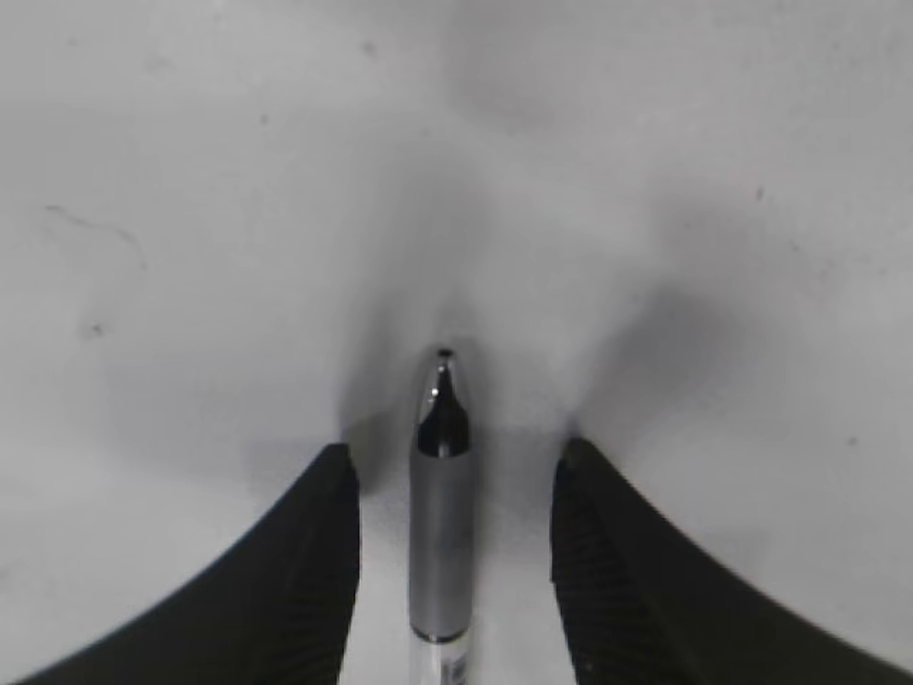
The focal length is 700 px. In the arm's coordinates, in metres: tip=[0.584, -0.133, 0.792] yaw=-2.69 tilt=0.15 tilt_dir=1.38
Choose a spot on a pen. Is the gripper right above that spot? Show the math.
Pen: at (442, 464)
Where the gripper would land: (452, 463)
Offset right in the image ≈ -0.001 m
Offset up in the image ≈ 0.005 m
Image right, in the arm's axes = (cos(yaw), sin(yaw)) = (cos(-2.69), sin(-2.69)) = (-0.900, -0.436)
Image up, in the arm's axes = (-sin(yaw), cos(yaw)) = (0.436, -0.900)
Move = offset right × image right + offset up × image up = -0.001 × (-0.900, -0.436) + 0.005 × (0.436, -0.900) = (0.003, -0.004) m
Goal = tip + move = (0.584, -0.133) + (0.003, -0.004) = (0.587, -0.137) m
Length of the move = √(0.003² + (-0.004)²) = 0.005 m
Lined up (within 0.02 m)? 0.005 < 0.02, so yes
